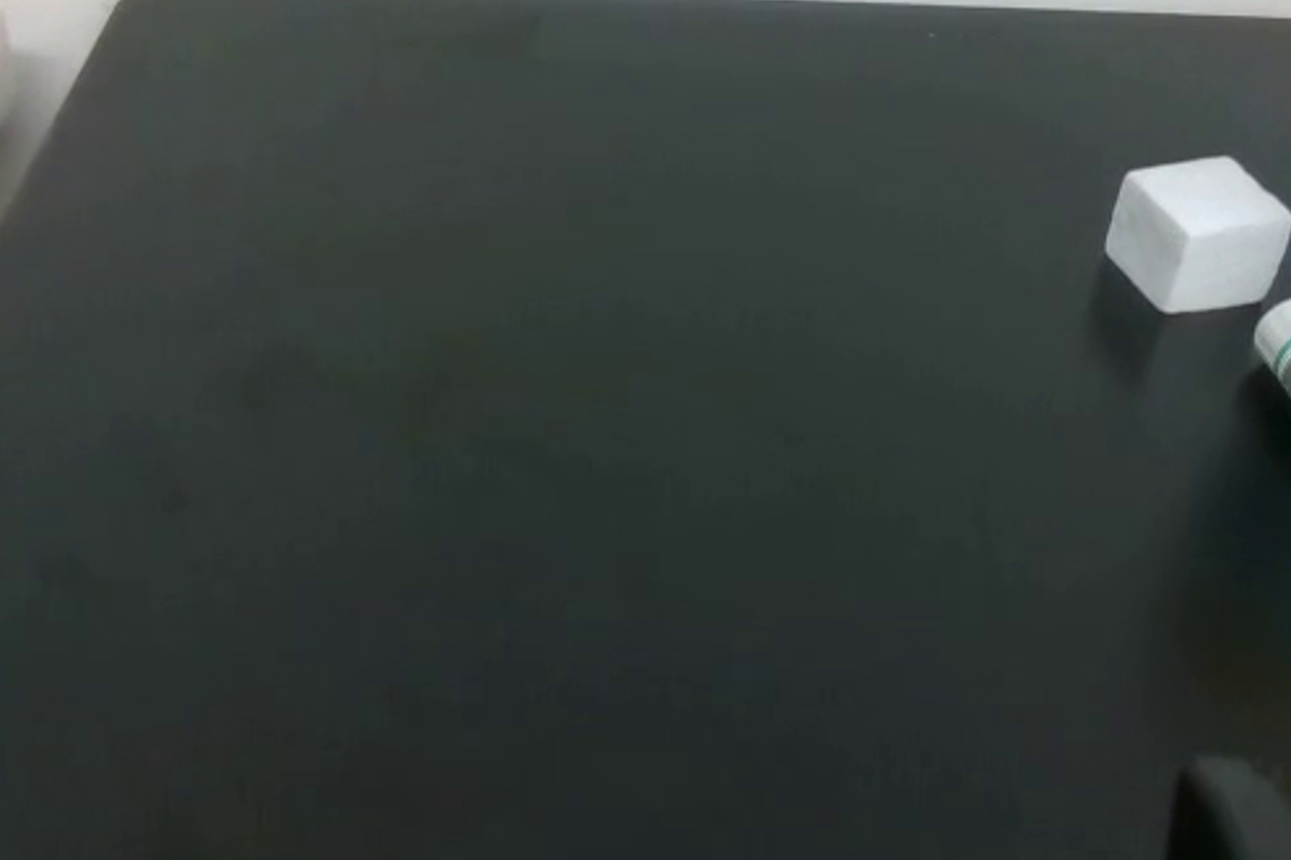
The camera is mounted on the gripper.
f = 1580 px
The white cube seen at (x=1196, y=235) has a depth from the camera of 430 mm.
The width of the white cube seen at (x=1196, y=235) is 49 mm.
